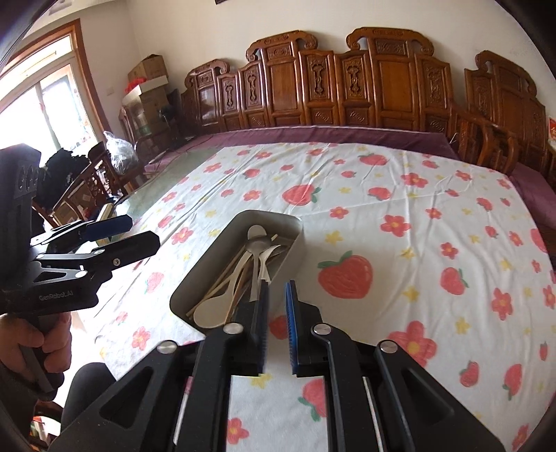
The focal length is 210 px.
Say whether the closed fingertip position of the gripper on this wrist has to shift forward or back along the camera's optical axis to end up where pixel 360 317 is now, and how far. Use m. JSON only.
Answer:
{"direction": "forward", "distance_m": 0.110}

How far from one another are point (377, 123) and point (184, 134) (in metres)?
1.637

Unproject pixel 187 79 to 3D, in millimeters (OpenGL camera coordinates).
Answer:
(-797, 1378, -1413)

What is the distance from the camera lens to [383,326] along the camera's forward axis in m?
0.222

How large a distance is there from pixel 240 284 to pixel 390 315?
20.7 cm

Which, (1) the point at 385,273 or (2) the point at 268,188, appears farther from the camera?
(2) the point at 268,188

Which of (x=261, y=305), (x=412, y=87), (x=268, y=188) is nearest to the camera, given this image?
(x=261, y=305)

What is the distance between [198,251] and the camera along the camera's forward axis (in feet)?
1.293

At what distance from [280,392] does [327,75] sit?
1407mm

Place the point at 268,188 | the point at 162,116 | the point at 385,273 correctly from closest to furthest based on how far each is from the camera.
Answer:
the point at 385,273 → the point at 268,188 → the point at 162,116

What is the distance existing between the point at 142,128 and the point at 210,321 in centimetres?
200.4

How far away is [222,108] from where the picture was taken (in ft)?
4.750

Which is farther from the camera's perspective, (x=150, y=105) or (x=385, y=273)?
(x=150, y=105)

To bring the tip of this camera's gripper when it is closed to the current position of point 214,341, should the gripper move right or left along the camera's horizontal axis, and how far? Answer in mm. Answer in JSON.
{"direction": "left", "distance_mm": 24}

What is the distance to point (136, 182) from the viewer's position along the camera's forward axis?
4.995ft

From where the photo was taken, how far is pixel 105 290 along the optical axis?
0.365 meters

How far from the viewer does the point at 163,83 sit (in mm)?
1408

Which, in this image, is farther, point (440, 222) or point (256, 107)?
point (256, 107)

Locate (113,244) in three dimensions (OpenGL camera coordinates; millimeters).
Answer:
(-109, -7, -112)

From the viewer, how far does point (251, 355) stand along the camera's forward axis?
0.069 m

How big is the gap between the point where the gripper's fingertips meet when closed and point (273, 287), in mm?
126

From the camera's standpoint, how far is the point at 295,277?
0.307 metres

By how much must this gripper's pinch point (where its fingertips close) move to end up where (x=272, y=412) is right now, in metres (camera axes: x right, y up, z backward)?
(-0.006, -0.159, -0.046)

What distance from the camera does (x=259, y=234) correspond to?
0.366m

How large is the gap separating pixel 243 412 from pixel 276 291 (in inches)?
6.30

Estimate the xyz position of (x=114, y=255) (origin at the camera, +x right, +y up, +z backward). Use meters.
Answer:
(-0.103, -0.013, -0.107)

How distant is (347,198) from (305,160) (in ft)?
0.729
